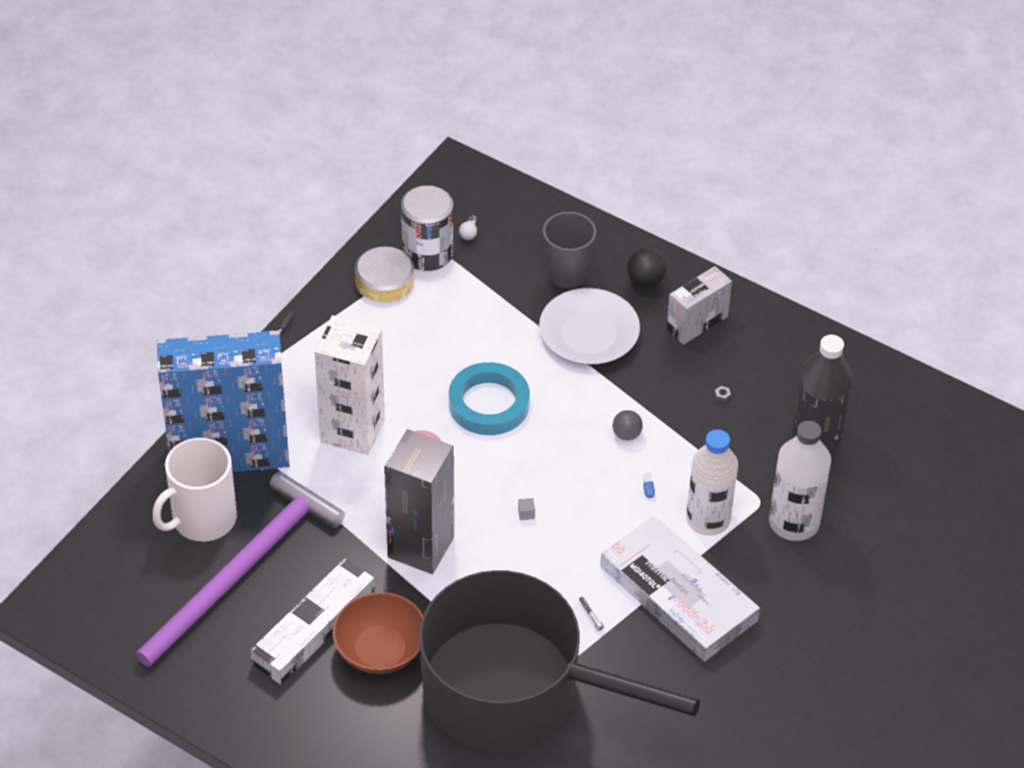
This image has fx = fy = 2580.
Compute the depth of the block at pixel (526, 509) in camera coordinates. [feet] Answer in JSON.
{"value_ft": 11.3}
Compute the depth of the pot at pixel (511, 662) in camera coordinates. [feet] Answer in JSON.
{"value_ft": 10.9}
Compute the depth of the surface at (586, 707) in camera coordinates. [feet] Answer in JSON.
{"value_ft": 10.8}
Compute the depth of the surface at (603, 360) in camera coordinates. [feet] Answer in JSON.
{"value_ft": 11.9}
